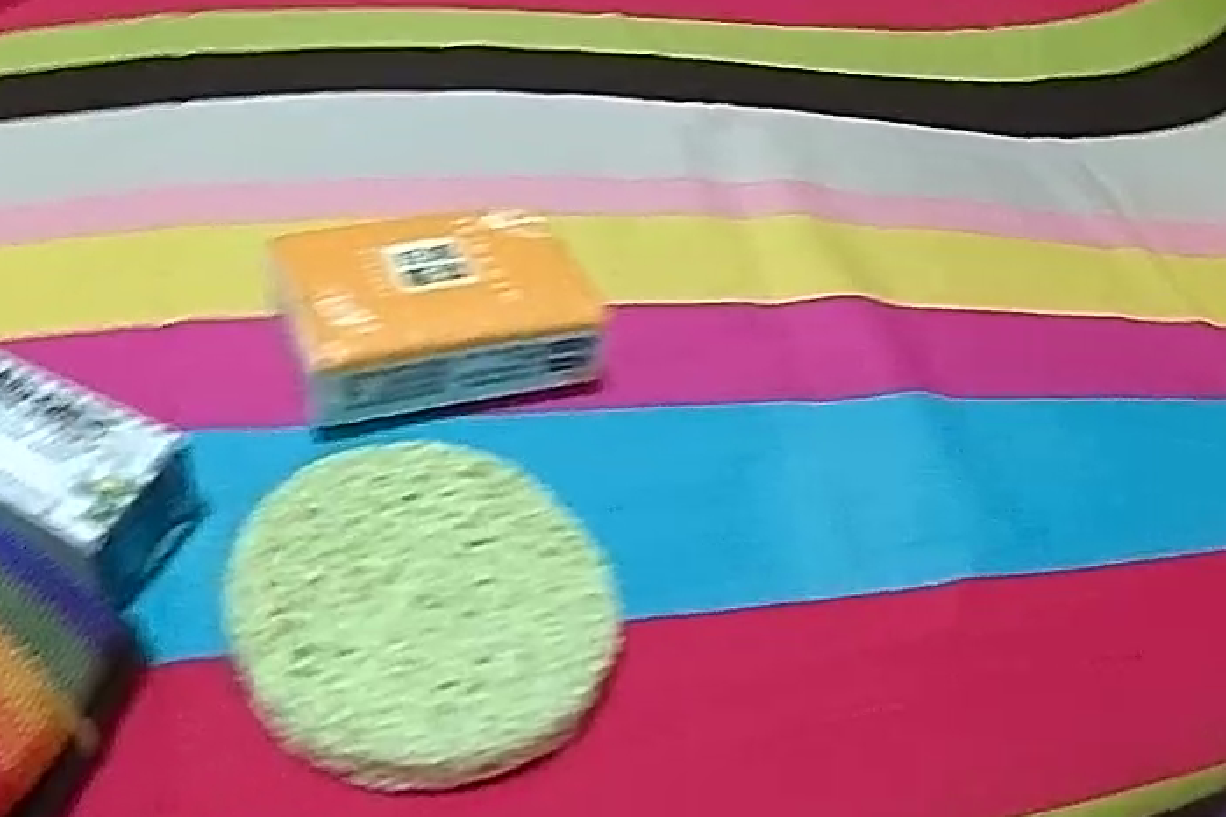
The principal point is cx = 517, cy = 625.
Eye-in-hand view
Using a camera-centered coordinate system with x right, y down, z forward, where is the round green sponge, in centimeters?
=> (-2.2, 1.2, 20.7)
